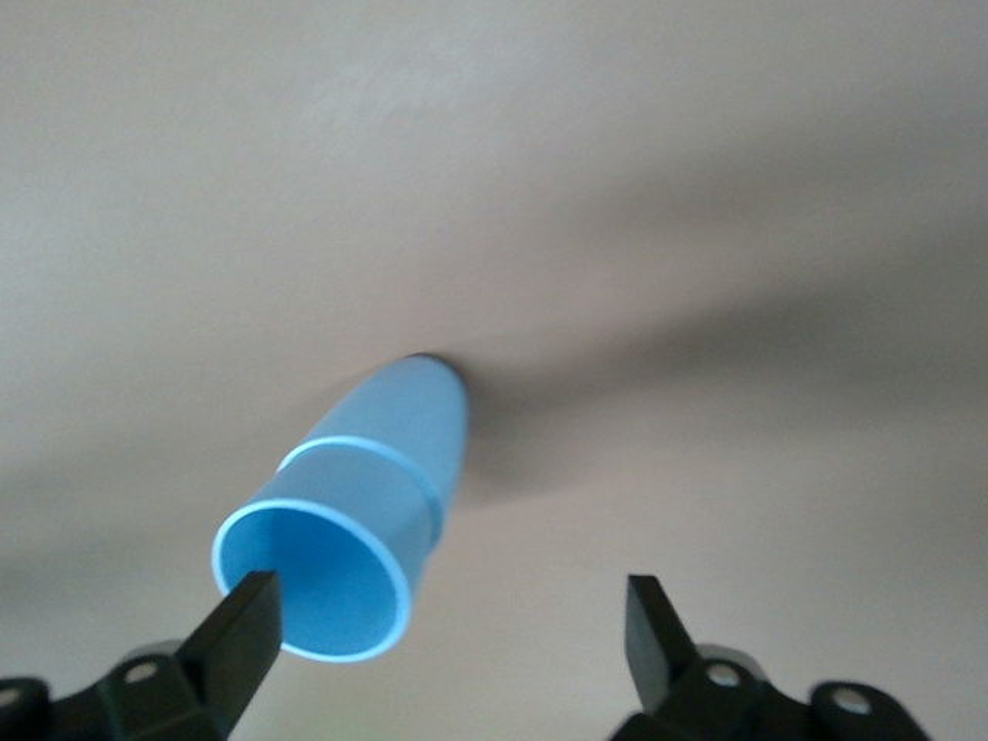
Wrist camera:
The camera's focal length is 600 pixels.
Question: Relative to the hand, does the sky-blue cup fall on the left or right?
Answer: Left!

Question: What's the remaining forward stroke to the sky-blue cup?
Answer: 1.4 inches ahead.

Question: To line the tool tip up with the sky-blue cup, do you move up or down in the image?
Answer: Go up.

